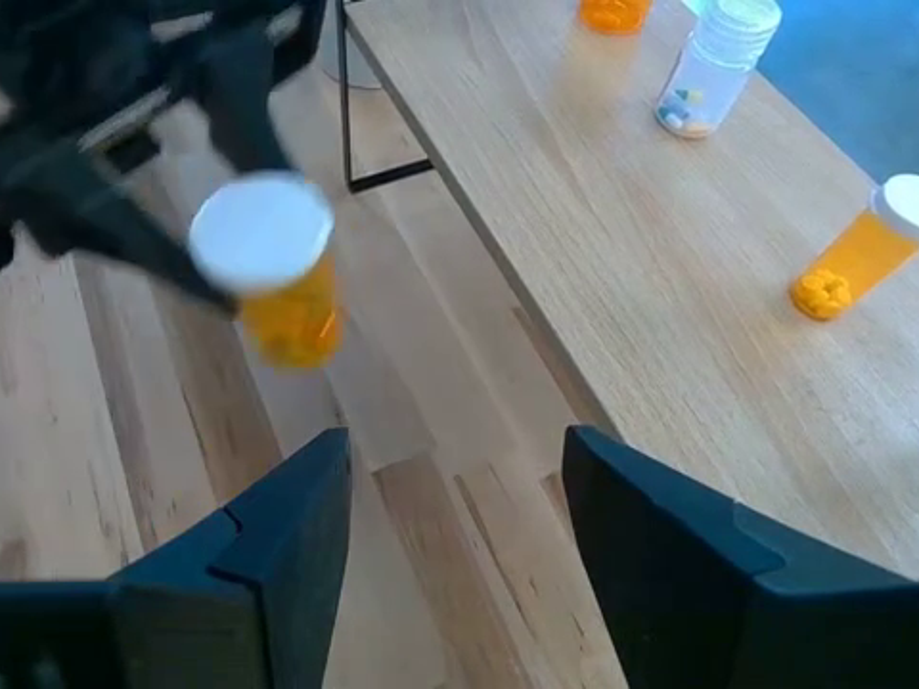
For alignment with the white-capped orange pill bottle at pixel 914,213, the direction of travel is right.
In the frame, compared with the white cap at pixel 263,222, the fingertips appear lower.
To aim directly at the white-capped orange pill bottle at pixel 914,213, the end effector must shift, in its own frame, up.
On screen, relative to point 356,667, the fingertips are higher.
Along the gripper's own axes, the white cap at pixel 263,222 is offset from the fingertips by 59 millimeters to the left, 21 millimeters up and 116 millimeters forward.
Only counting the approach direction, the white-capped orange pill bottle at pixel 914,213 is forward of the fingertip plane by 119 millimeters.
